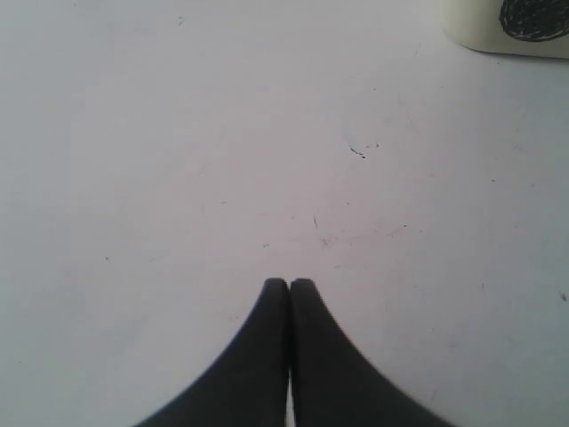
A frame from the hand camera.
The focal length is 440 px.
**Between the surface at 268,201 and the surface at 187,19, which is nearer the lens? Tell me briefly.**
Closer: the surface at 268,201

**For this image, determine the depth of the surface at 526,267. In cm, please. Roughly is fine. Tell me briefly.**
It's 25 cm away.

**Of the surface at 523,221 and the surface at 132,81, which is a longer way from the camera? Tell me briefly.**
Farther: the surface at 132,81

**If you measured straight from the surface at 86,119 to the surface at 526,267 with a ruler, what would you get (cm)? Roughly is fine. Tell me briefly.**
approx 33 cm

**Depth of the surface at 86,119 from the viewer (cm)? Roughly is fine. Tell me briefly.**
About 35 cm.

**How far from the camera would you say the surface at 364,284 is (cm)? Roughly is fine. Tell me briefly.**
I'd estimate 24 cm.

